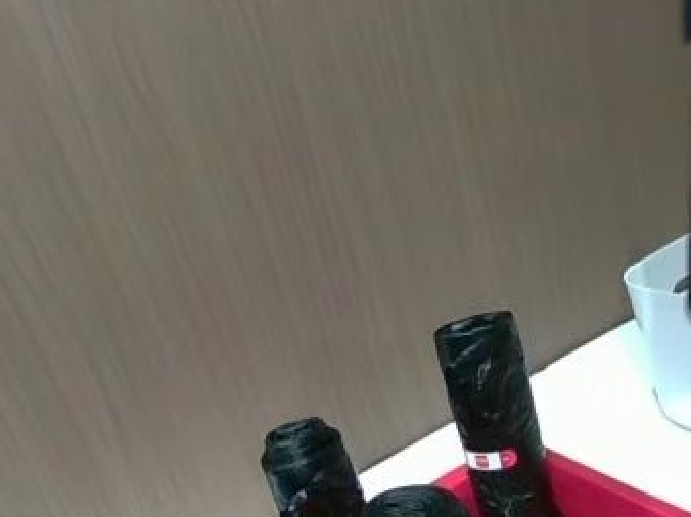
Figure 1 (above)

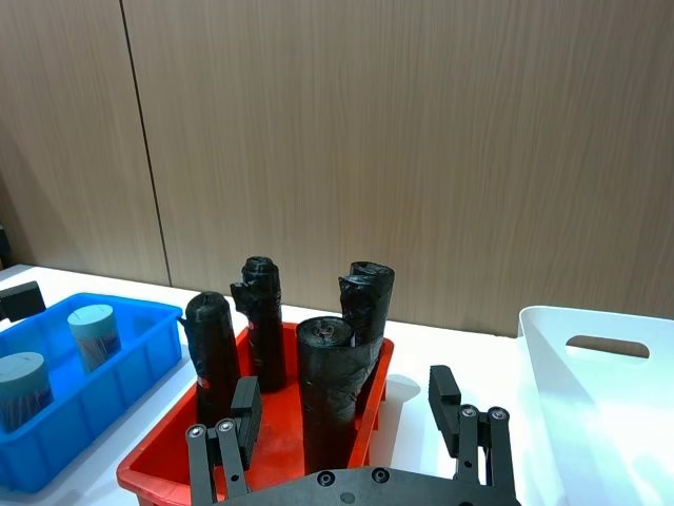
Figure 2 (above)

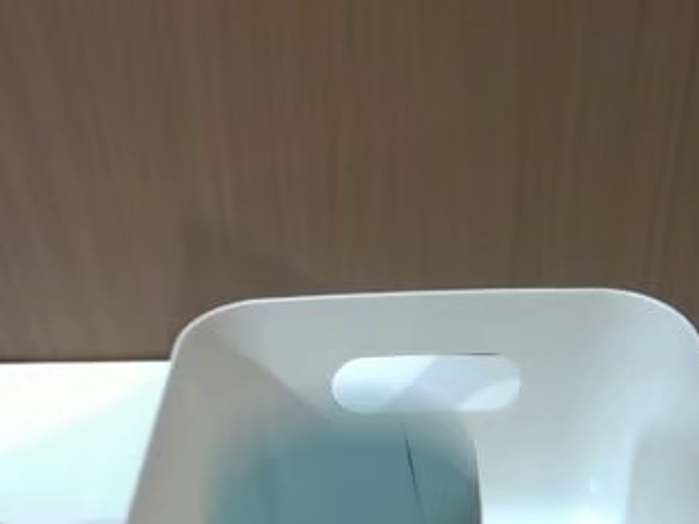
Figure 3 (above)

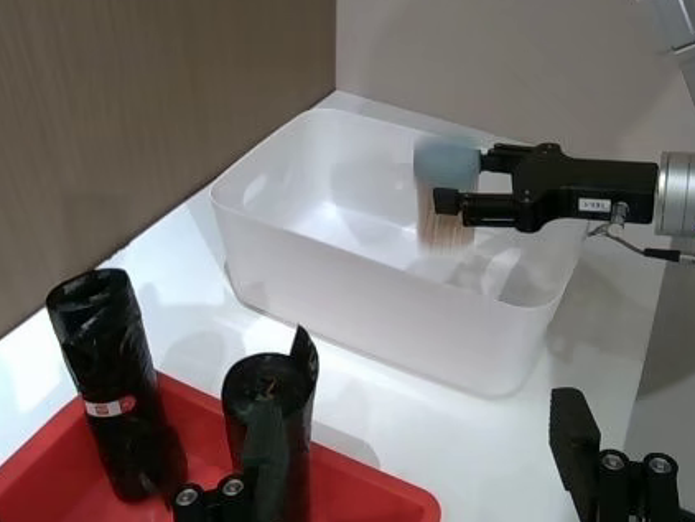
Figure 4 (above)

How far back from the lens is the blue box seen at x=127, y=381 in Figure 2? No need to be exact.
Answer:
46 cm
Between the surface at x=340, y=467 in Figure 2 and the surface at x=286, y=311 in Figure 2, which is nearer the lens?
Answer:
the surface at x=340, y=467 in Figure 2
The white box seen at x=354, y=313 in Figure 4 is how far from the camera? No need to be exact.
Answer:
53 cm
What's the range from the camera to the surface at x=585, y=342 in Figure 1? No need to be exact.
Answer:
74 cm
